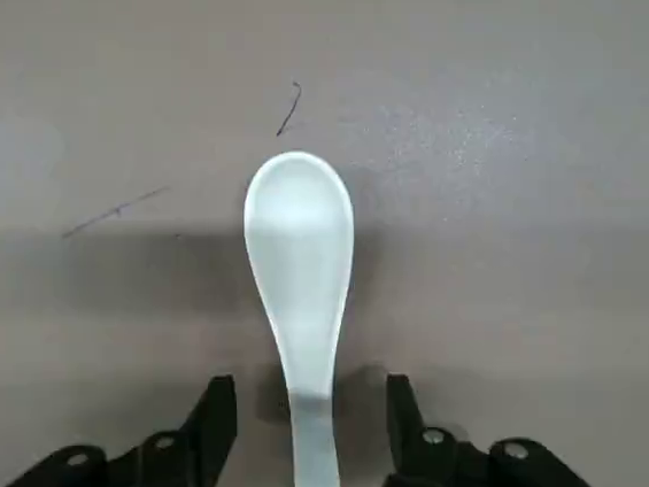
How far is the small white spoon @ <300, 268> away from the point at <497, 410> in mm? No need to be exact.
89
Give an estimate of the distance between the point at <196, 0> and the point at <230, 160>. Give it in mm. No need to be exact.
57
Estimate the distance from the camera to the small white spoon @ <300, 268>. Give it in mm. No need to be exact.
152
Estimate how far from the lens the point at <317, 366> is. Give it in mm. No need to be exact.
155
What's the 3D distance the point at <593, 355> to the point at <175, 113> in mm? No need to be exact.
174
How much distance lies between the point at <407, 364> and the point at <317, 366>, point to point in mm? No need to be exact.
33
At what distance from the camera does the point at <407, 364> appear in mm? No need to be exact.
161
